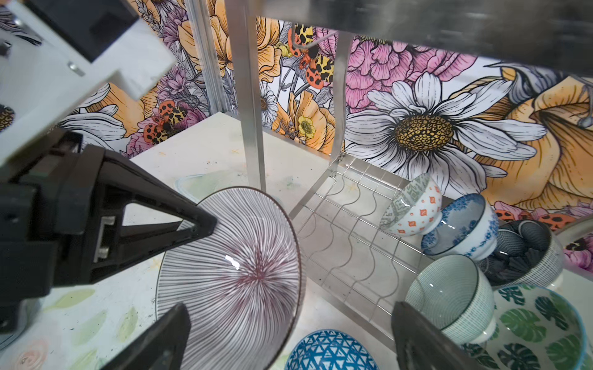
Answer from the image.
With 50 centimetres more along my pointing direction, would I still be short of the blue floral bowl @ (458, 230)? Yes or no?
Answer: no
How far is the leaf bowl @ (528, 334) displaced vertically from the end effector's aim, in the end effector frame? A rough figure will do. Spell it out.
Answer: seventeen centimetres down
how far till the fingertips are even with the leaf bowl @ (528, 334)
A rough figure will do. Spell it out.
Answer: nine centimetres
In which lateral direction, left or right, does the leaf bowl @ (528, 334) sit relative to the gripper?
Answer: right
